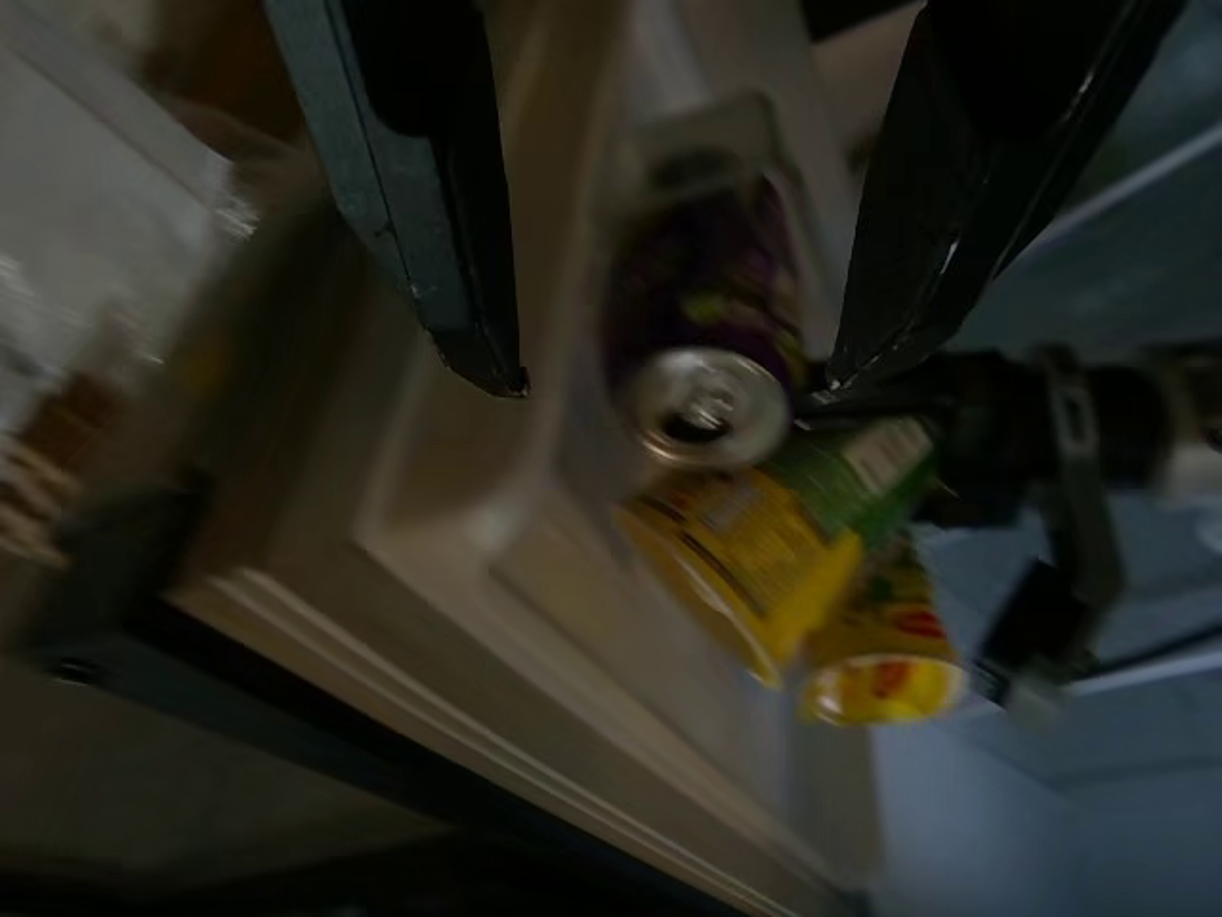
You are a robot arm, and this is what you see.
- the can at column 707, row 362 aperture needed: 0.058 m.
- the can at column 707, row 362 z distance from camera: 0.209 m.
